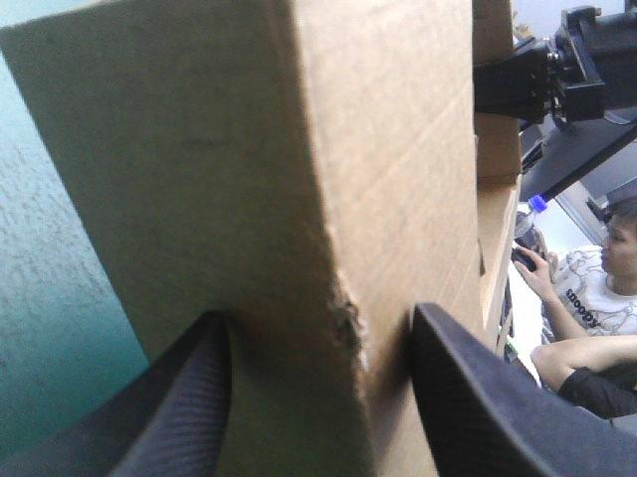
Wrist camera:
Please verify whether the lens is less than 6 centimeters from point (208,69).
No.
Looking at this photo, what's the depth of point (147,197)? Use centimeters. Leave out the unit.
11.1
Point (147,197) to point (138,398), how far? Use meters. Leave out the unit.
0.047
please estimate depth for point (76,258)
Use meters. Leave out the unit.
0.342
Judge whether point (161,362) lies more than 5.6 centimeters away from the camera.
Yes.
